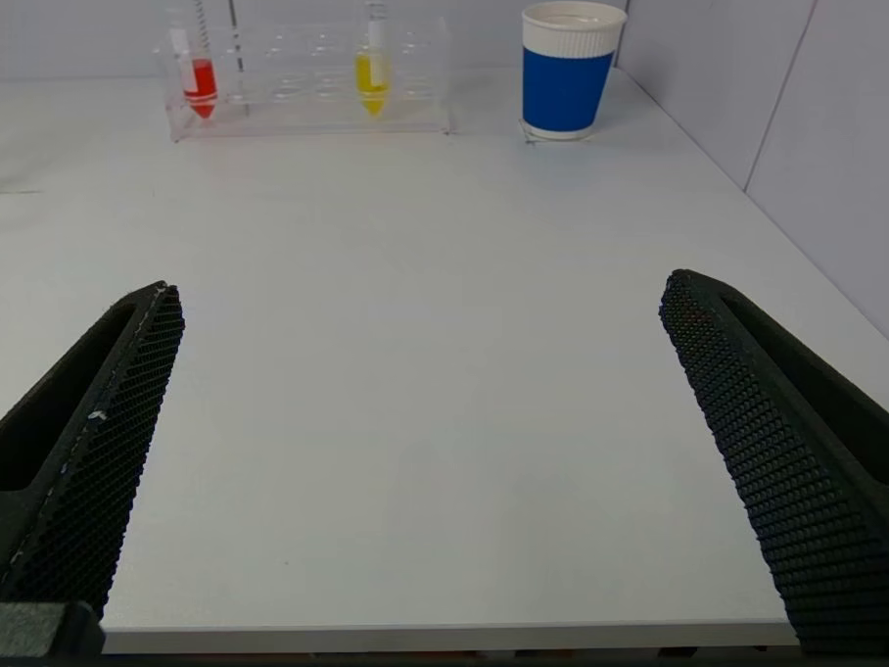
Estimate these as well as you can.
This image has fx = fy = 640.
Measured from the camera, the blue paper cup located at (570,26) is 45.6 centimetres away.
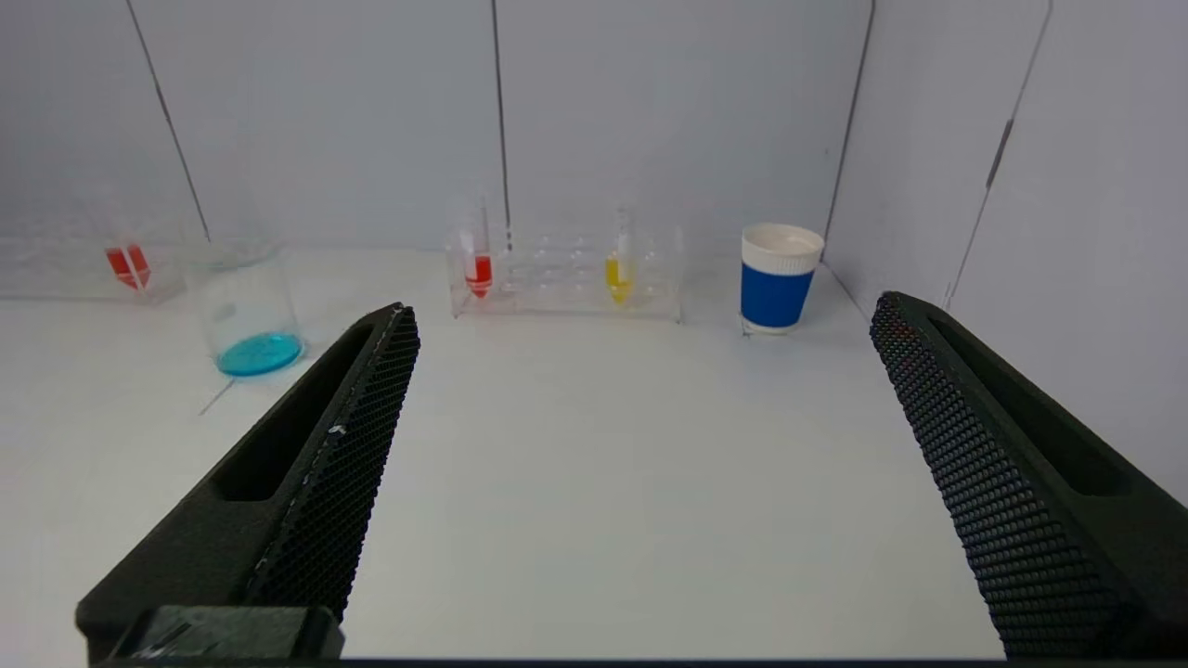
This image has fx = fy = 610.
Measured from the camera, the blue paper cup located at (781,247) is 59.6 centimetres away.
